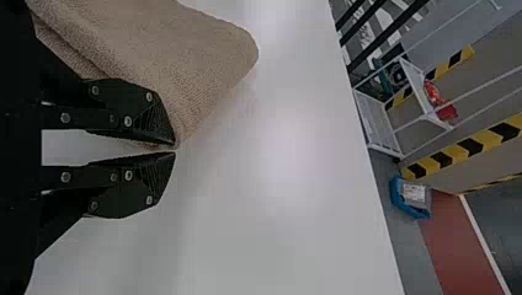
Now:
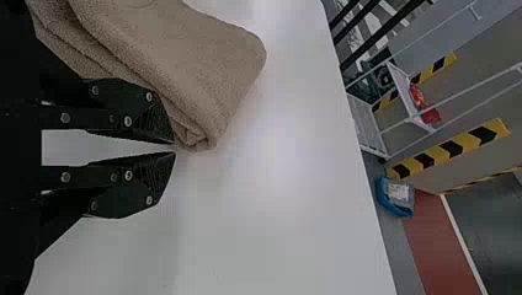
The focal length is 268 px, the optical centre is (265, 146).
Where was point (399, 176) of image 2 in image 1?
[415, 176]
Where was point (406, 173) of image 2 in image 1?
[422, 173]
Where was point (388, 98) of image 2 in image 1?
[401, 96]
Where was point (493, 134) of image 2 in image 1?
[516, 131]
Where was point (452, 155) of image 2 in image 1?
[471, 153]
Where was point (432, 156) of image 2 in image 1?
[450, 155]
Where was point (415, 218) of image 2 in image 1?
[433, 219]
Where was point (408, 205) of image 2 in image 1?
[424, 207]
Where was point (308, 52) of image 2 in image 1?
[310, 46]
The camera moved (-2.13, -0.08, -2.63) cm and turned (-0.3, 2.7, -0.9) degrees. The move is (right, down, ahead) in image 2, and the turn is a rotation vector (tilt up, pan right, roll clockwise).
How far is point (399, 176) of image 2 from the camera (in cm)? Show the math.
Same point in image 1: (415, 176)
Lens distortion: small
Corrected for the turn = (415, 176) rotated by (0.3, -2.7, 0.9) degrees = (398, 176)
Parallax in x = 398 - 399 = -1 px, too small to triangulate
Depth by eye: about 211.0 cm
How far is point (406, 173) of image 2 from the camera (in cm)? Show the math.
Same point in image 1: (422, 173)
Lens distortion: small
Corrected for the turn = (422, 173) rotated by (0.3, -2.7, 0.9) degrees = (405, 173)
Parallax in x = 405 - 406 = -1 px, too small to triangulate
Depth by eye: about 206.5 cm
